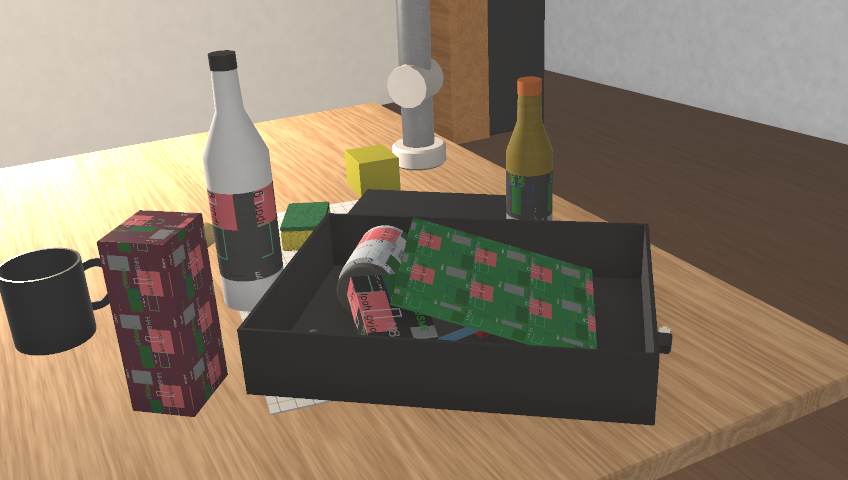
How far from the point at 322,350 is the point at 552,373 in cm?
22.1

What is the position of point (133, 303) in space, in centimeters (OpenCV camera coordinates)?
(-27.0, 5.9, 81.9)

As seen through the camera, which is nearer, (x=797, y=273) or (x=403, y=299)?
(x=403, y=299)

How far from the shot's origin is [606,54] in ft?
16.599

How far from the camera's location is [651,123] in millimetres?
4394

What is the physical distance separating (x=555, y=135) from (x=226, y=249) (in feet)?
11.215

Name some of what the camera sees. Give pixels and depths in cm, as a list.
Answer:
- box (164, 311): 81.5 cm

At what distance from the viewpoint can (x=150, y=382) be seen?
0.854 meters

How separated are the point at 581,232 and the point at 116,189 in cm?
81.9

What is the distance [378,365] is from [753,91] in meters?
3.927

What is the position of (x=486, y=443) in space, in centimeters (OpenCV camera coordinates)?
(5.7, 18.5, 80.2)

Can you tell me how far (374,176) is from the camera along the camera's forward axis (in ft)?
4.513

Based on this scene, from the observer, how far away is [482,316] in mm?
894

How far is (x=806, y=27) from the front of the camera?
3.980 metres

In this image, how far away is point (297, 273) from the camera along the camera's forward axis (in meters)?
1.012

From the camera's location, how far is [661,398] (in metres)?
0.853

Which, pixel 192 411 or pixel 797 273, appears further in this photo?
pixel 797 273

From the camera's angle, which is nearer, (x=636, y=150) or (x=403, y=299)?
(x=403, y=299)
